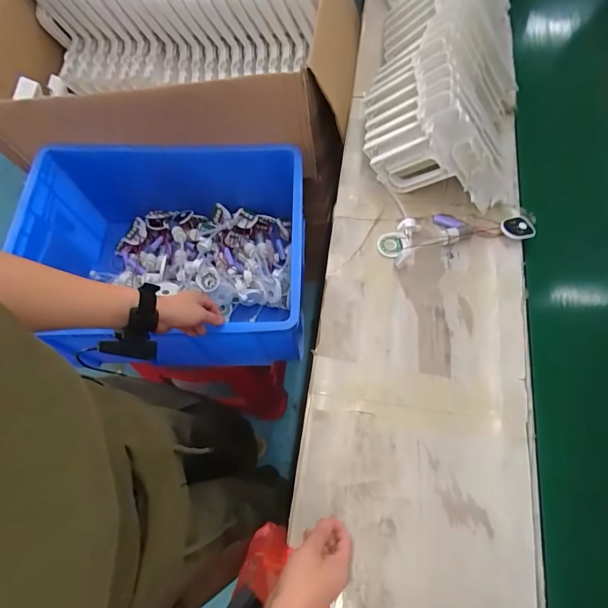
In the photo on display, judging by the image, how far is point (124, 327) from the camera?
48.1cm

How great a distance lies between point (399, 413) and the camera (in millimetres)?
541

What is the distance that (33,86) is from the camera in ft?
2.607

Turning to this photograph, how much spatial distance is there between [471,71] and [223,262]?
1.964 ft

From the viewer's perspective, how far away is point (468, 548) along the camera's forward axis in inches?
18.25

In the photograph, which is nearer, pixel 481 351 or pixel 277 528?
pixel 481 351

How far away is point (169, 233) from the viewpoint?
87.7 cm

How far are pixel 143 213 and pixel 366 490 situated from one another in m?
0.795

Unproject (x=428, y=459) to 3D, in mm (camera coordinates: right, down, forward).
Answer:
(186, 233, 511)

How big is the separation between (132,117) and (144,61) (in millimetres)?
299

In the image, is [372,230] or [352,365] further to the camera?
[372,230]

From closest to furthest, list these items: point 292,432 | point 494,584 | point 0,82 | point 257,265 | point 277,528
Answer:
point 494,584
point 277,528
point 257,265
point 0,82
point 292,432

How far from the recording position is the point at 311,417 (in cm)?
54.5

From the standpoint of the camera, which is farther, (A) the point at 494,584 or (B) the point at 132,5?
(B) the point at 132,5

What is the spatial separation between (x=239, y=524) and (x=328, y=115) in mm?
776

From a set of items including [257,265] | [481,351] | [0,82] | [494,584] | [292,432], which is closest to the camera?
[494,584]

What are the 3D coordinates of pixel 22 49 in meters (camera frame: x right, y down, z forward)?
(-0.636, -0.573, 0.921)

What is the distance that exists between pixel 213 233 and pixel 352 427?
58.4cm

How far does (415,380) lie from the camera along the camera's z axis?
566 millimetres

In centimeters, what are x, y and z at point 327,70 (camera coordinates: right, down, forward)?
(6.8, -60.5, 99.4)

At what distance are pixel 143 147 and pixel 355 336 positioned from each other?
1.844ft

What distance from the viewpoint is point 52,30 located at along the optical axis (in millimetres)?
926

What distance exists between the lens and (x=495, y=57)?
2.226 feet
